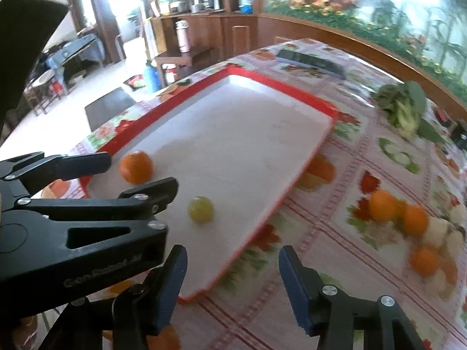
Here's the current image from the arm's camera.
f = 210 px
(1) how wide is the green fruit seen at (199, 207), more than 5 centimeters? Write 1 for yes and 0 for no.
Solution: 0
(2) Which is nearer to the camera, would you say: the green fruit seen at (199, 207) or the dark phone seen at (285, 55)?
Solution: green fruit
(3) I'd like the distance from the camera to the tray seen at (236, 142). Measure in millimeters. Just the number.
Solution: 244
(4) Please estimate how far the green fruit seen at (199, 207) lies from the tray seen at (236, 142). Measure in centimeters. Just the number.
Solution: 10.7
